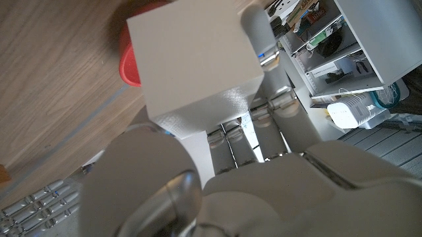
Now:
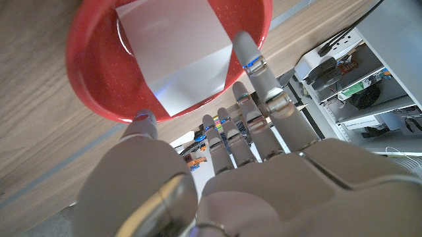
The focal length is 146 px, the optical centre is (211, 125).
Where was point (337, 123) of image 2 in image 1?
[306, 72]
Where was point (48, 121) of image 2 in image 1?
[85, 85]
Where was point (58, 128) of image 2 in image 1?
[89, 90]
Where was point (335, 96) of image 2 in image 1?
[305, 46]
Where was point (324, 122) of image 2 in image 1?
[295, 73]
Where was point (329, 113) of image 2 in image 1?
[299, 64]
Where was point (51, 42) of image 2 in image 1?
[96, 38]
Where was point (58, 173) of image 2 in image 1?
[82, 129]
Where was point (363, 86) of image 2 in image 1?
[326, 35]
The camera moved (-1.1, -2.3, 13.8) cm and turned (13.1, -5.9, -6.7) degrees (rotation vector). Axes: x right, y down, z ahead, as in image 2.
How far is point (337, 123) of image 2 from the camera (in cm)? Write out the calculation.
Match in image 1: (306, 72)
Lens distortion: small
With the camera's turn undone = (306, 72) rotated by (-13.1, 5.9, 6.7) degrees = (328, 117)
Disparity in x = 328 - 337 = -9 px, too small to triangulate
Depth by eye ≈ 180.6 cm
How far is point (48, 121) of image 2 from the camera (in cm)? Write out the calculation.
Match in image 1: (85, 85)
Lens distortion: small
With the camera's turn undone = (85, 85) rotated by (-13.1, 5.9, 6.7) degrees = (117, 109)
Disparity in x = 117 - 48 = 69 px
Pixels from centre = 117 - 211 = -94 px
Depth = (focal length * move right - pixels from centre * move ahead) / disparity = (146 * (-1.1) - (-94) * 13.8) / 69 = (-160.6 - (-1297.2)) / 69 = 1136.6 / 69 = 16.5 cm
